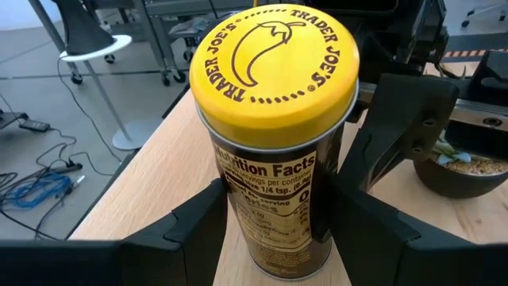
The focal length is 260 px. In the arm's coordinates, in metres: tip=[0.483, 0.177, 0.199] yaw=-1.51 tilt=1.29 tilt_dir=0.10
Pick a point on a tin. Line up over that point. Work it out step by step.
Tin: pixel (273, 159)
Going straight down, the gripper lands at: (279, 190)
Error right in the image: about 0.000 m
Error up in the image: about -0.022 m (measured in the arm's xy plane; from this camera angle, the point appears above the landing spot)
Image right, in the arm's axes = (cos(yaw), sin(yaw)) = (cos(-1.51), sin(-1.51)) = (0.061, -0.998)
Image up, in the arm's axes = (-sin(yaw), cos(yaw)) = (0.998, 0.061)
Move = error right * image right + error up * image up = 0.000 * (0.061, -0.998) + (-0.022) * (0.998, 0.061) = (-0.022, -0.001) m
Target = tip + move = (0.483, 0.177) + (-0.022, -0.001) = (0.461, 0.176) m
Distance to move = sqrt((-0.022)^2 + (-0.001)^2) = 0.022 m
Lined up already (within 0.02 m)? 0.022 >= 0.02, so no
